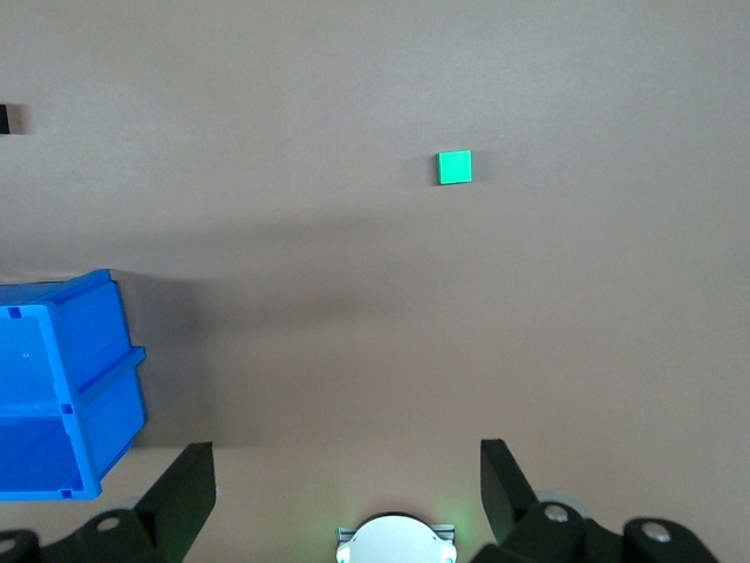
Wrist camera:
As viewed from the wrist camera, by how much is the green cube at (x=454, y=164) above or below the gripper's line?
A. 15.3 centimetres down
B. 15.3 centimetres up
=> B. 15.3 centimetres up
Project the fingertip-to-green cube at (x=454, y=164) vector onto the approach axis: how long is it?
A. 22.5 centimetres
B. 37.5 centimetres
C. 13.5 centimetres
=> B. 37.5 centimetres
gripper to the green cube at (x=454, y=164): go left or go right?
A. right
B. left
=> A. right
